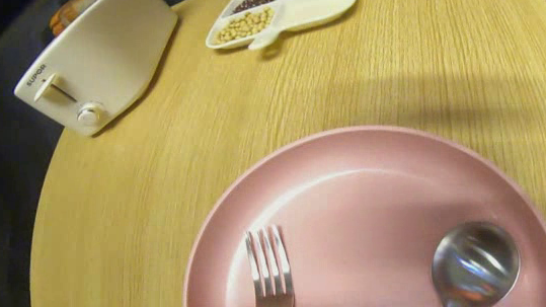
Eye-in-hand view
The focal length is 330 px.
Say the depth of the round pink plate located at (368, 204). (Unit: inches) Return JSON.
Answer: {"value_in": 7.2}
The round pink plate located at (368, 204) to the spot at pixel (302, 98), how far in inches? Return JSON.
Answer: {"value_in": 4.6}
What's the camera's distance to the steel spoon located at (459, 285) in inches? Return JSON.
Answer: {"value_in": 4.9}
